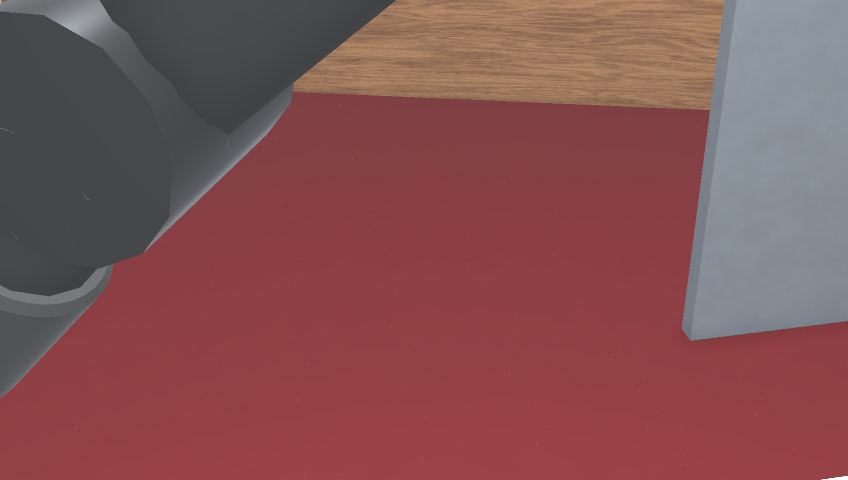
The depth of the spot at pixel x=817, y=90 is 1.713 meters.
The distance from the spot at pixel x=53, y=31 to the spot at pixel x=54, y=64 is 0.009 meters.
In camera coordinates, the spot at pixel x=113, y=285 has a depth of 2.200 meters.
The real-world distance between the spot at pixel x=112, y=233 and the spot at pixel x=79, y=48 is approximately 0.053 meters.
In this image, the depth of the spot at pixel x=544, y=201 is roughly 2.488 meters.
The spot at pixel x=53, y=31 sits 0.239 meters from the camera.
The spot at pixel x=79, y=48 has a depth from the camera of 0.240 meters.
The camera is separated from the spot at pixel x=112, y=233 by 0.267 meters.
